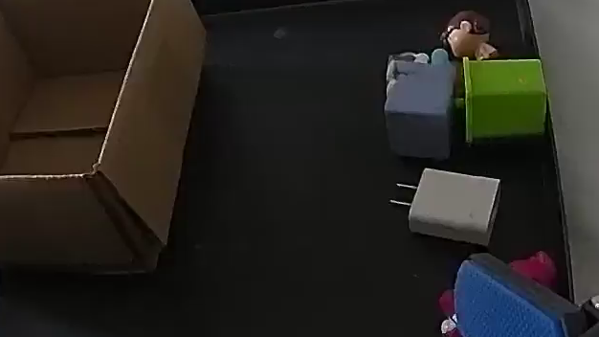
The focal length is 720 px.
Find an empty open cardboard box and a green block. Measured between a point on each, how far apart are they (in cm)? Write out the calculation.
Empty open cardboard box: pixel (53, 115), depth ≈ 53.8 cm
Green block: pixel (504, 99), depth ≈ 38.5 cm
Offset across the image ≈ 29.1 cm
Depth offset = 53.8 - 38.5 = 15.3 cm
Straight-line distance = sqrt(offset across the image^2 + depth offset^2) = sqrt(29.1^2 + 15.3^2) = 32.9 cm
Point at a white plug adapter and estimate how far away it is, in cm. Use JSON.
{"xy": [454, 207], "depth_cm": 37.3}
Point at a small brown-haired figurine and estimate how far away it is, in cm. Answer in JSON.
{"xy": [469, 33], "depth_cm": 44.8}
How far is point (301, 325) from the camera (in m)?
0.365
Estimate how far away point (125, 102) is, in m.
0.395
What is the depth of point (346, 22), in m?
0.539
